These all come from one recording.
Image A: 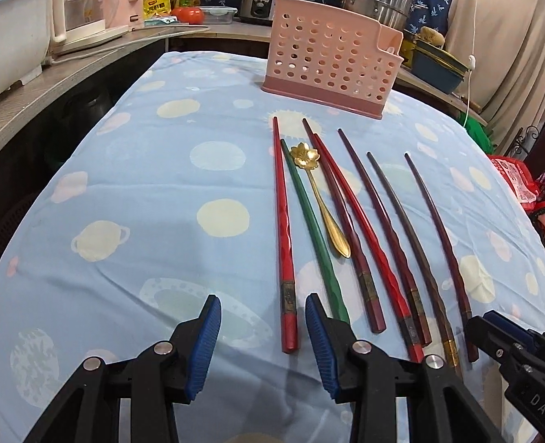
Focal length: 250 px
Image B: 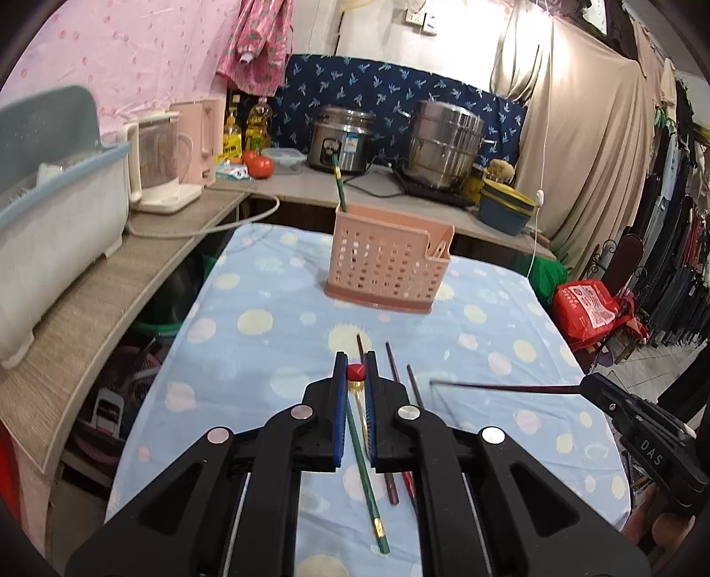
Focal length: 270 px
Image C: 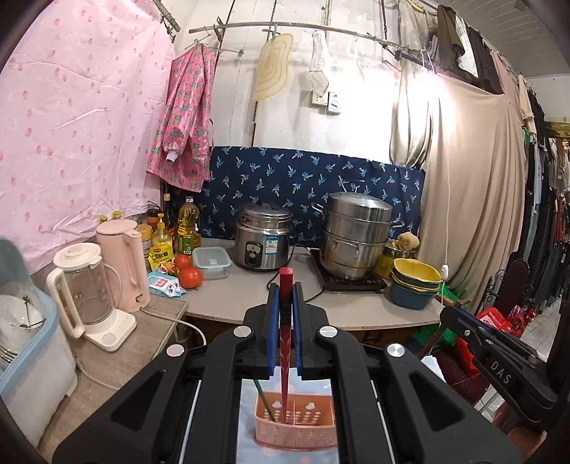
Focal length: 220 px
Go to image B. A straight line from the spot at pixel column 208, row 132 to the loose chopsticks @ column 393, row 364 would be 662 mm long.
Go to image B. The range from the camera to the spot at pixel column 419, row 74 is 943 mm.
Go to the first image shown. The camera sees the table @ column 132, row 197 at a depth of 168 mm.
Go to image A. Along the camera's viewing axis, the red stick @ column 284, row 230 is 166 mm out.
